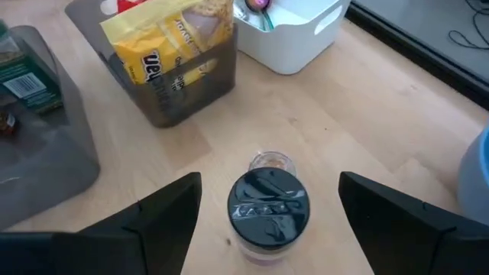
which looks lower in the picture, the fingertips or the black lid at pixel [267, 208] In the picture, the black lid at pixel [267, 208] appears lower than the fingertips.
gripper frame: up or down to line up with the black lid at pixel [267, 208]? Shift down.
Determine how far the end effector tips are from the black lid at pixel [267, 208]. It's 4.1 cm.
